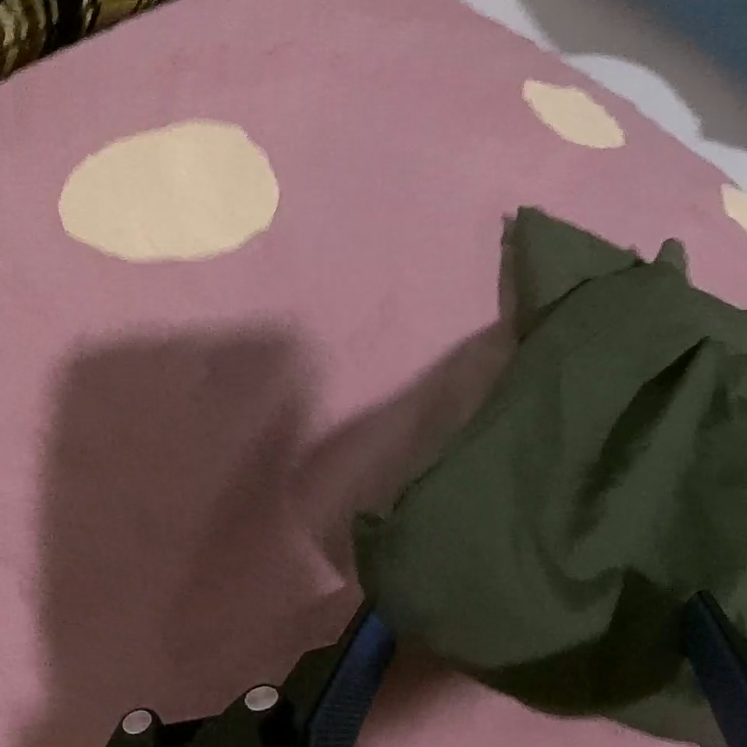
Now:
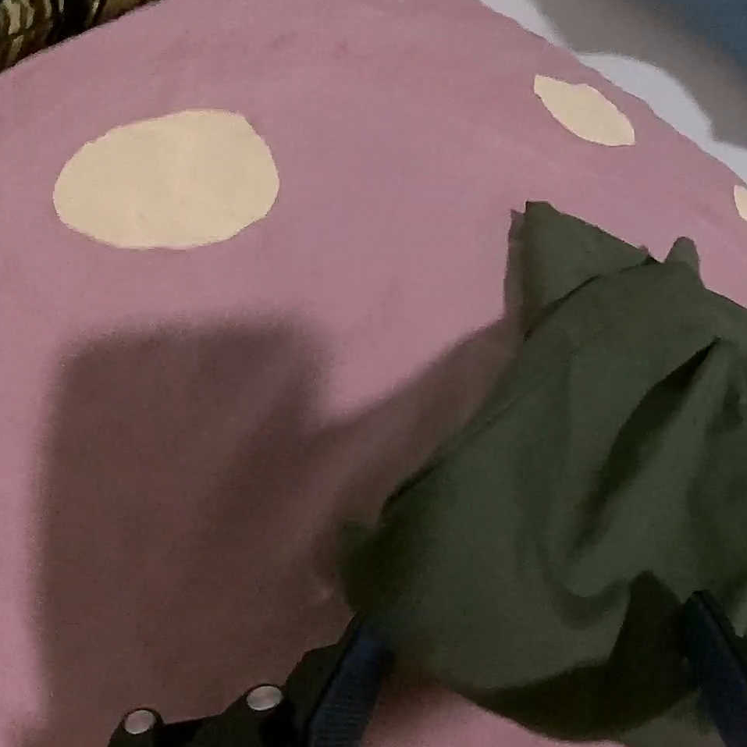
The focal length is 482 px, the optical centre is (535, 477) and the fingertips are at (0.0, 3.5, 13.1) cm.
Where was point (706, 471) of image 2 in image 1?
[695, 464]
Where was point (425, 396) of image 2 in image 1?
[424, 400]
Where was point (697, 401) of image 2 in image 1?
[686, 398]
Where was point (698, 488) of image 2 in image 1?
[688, 481]
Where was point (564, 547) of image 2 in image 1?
[558, 538]
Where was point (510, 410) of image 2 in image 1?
[508, 411]
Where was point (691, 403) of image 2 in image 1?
[680, 400]
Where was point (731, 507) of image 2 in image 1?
[721, 499]
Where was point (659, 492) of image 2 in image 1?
[650, 485]
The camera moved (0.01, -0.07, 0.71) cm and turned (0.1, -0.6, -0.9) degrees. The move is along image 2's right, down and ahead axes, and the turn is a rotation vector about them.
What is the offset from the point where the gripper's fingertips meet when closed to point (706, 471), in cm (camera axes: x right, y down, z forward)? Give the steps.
Same point in image 1: (695, 464)
Lens distortion: small
Corrected for the turn = (695, 464) rotated by (-0.1, 0.6, 0.9) degrees = (701, 467)
Disparity in x = 701 - 706 = -5 px, too small to triangulate
Depth by eye ≈ 15.1 cm
Right of the camera ≈ 5.6 cm
Down from the camera ≈ -0.2 cm
Offset = (right, down, depth) - fingertips = (5.6, -0.2, 15.1) - (0.0, 3.5, 13.1) = (5.6, -3.7, 2.0) cm
Between the fingers? no
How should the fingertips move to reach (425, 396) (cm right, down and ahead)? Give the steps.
Same point in image 1: (424, 400)
Lens distortion: small
Corrected for the turn = (424, 400) rotated by (-0.1, 0.6, 0.9) degrees = (431, 399)
Disparity in x = 431 - 425 = 6 px, too small to triangulate
Depth by eye ≈ 14.4 cm
Right of the camera = (x - centre x) × depth / focal length = (425 - 535) × 14.4 / 482 = -3.3 cm
Down from the camera = (y - centre y) × depth / focal length = (396 - 477) × 14.4 / 482 = -2.4 cm
Offset = (right, down, depth) - fingertips = (-3.3, -2.4, 14.4) - (0.0, 3.5, 13.1) = (-3.3, -5.9, 1.3) cm
Between the fingers? no
